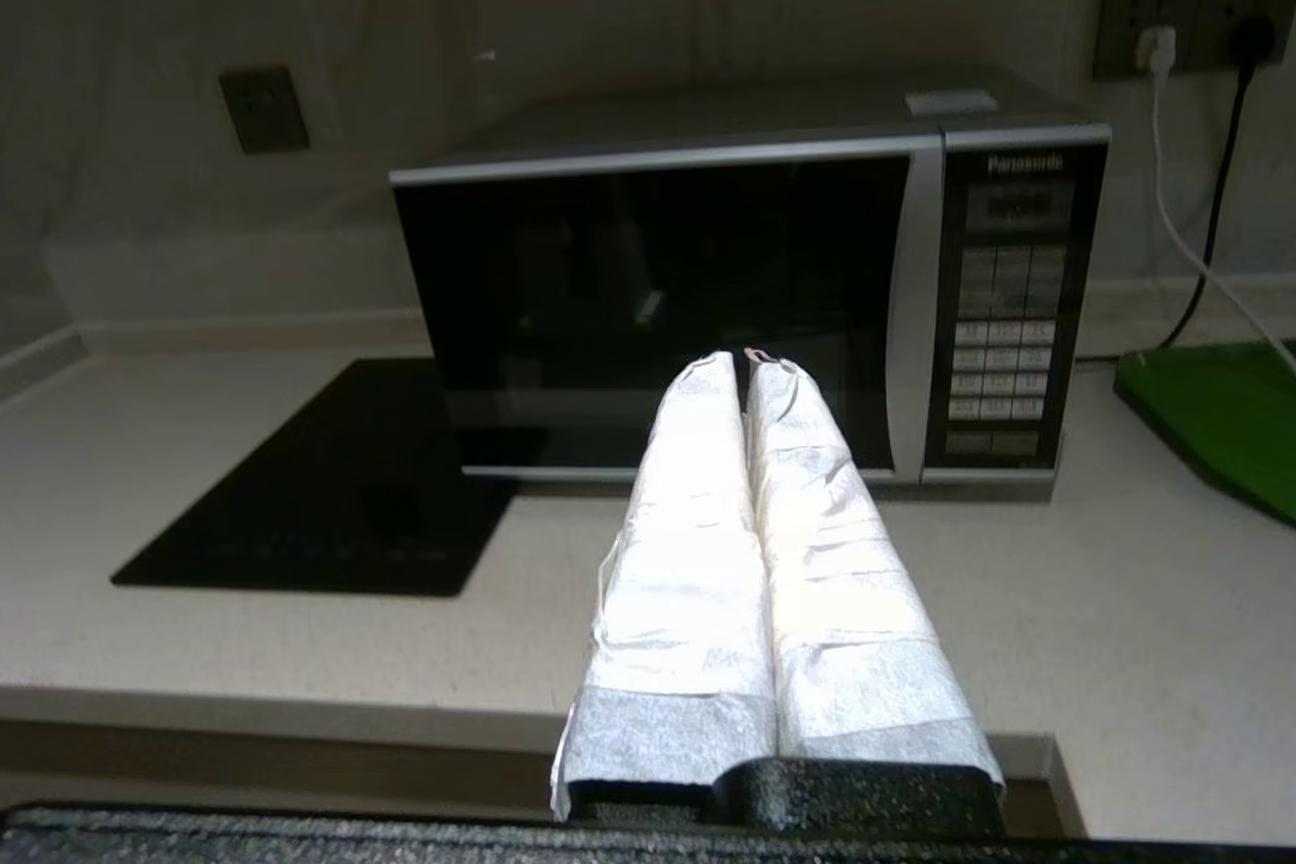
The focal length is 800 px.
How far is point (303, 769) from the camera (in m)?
0.598
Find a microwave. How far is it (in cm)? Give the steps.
Pixel: (833, 222)
Opposite edges: (410, 262), (1083, 287)
Apparent size = sqrt((1083 - 410)**2 + (287 - 262)**2) = 673 px
True size ~ 47.9 cm
Depth = focal length * true size / apparent size = 800 * 47.9 / 673 = 56.9 cm
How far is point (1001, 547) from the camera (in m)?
0.593
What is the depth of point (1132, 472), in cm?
65.8
